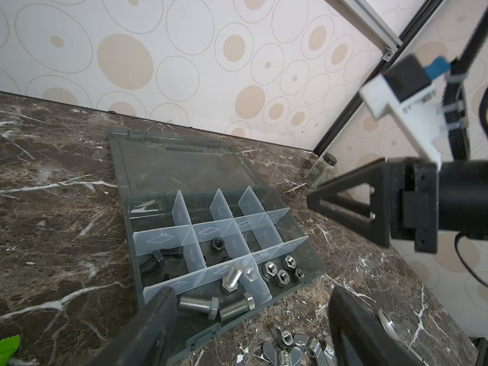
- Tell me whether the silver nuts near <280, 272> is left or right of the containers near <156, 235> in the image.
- right
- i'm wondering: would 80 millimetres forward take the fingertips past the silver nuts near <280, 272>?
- no
